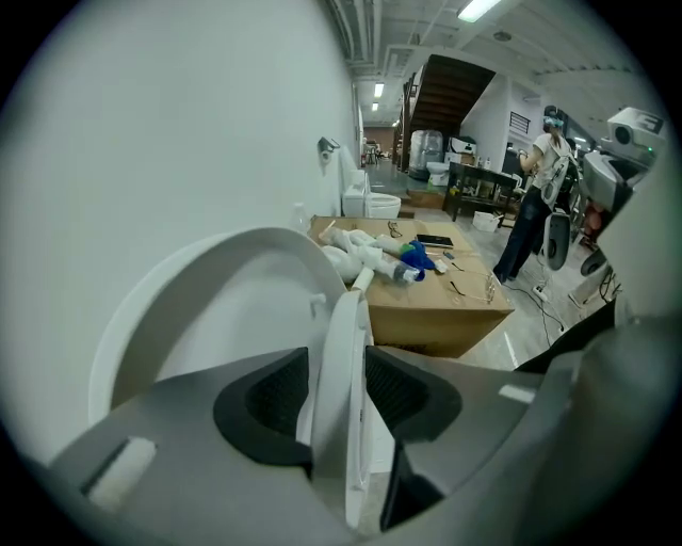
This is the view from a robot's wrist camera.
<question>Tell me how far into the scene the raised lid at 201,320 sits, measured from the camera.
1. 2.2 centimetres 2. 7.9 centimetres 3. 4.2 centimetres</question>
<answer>2.</answer>
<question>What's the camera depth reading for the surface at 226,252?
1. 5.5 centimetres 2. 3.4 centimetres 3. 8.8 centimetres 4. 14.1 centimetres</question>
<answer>3.</answer>
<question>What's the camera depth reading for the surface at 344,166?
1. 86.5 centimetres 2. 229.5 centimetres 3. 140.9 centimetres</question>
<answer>3.</answer>
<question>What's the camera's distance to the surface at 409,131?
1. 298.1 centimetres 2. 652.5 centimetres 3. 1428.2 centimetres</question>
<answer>1.</answer>
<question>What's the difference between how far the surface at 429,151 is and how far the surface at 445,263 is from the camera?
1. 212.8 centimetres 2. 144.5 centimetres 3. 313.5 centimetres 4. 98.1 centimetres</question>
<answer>1.</answer>
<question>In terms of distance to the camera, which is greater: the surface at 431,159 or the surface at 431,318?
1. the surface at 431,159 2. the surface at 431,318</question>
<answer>1.</answer>
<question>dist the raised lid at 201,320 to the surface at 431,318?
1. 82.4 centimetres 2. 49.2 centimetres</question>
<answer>2.</answer>
